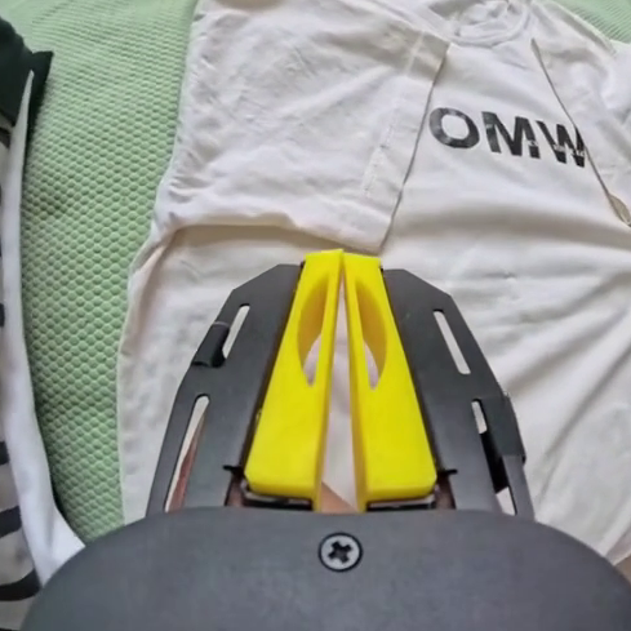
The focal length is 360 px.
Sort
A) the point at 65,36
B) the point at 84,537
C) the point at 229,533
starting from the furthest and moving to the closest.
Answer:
the point at 65,36 > the point at 84,537 > the point at 229,533

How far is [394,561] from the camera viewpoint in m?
0.049

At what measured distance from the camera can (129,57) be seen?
0.816ft

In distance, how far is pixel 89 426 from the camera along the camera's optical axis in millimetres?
222

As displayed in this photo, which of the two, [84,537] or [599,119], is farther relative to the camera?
[599,119]

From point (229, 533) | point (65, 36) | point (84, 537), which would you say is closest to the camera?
point (229, 533)

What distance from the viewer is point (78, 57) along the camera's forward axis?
243 mm

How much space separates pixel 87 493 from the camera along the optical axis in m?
0.215

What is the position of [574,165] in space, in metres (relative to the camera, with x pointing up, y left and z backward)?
(0.132, -0.236, -0.255)

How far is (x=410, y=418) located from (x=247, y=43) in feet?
1.034

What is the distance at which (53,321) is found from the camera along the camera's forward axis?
0.222 meters

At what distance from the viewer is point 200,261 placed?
0.233 metres

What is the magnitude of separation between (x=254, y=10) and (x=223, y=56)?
0.057 metres

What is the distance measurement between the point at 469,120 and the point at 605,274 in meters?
0.178

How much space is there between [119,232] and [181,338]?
8.9cm

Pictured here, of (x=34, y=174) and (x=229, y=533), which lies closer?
(x=229, y=533)

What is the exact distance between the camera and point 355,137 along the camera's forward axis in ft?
0.820

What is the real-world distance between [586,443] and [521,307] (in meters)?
0.125

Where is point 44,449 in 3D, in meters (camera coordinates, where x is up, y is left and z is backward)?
(-0.100, 0.194, -0.211)

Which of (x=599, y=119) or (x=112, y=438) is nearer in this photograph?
(x=112, y=438)

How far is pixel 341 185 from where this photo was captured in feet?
0.791

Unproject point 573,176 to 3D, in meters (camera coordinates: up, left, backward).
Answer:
(0.120, -0.230, -0.253)

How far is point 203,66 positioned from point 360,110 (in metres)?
0.135
